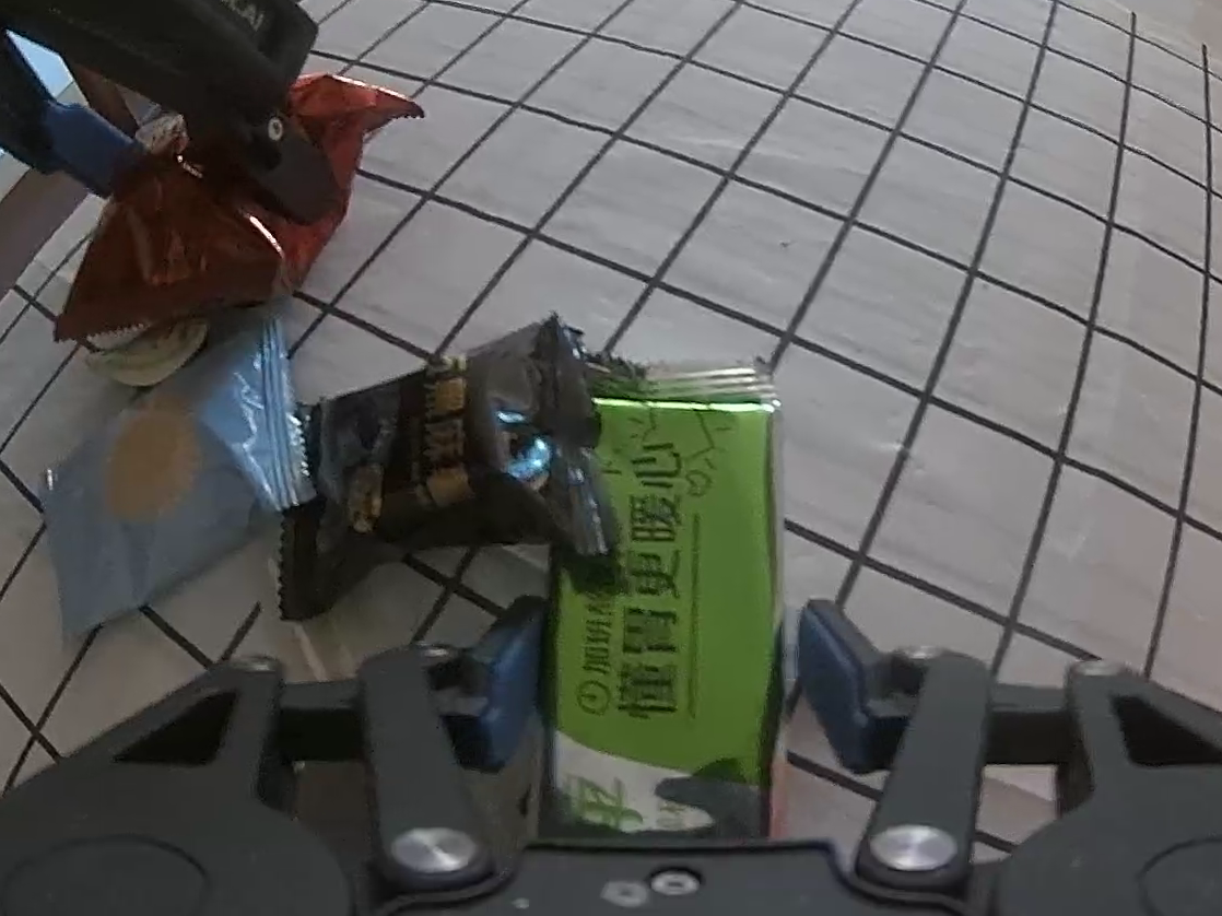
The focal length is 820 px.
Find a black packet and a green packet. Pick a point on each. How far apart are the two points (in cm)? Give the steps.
Black packet: pixel (473, 448), depth ≈ 14.8 cm
Green packet: pixel (668, 656), depth ≈ 13.2 cm
Offset in the image plane ≈ 5.0 cm
Depth offset = 14.8 − 13.2 = 1.6 cm
Distance = √(offset in the image plane² + depth offset²) = √(5.0² + 1.6²) = 5.2 cm
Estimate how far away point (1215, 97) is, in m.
0.279
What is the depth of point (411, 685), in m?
0.085
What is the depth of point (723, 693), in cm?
12.9
